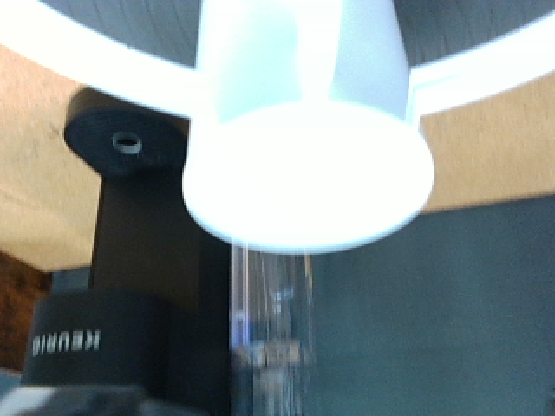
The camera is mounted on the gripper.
the point at (521,14) camera range: 21 cm.
distance from camera to the keurig machine at (122,260): 54 cm.
the cup at (313,122) observed depth: 13 cm.
the cup at (313,122) → the keurig machine at (122,260) length: 45 cm.
distance camera to the point at (455,198): 73 cm.
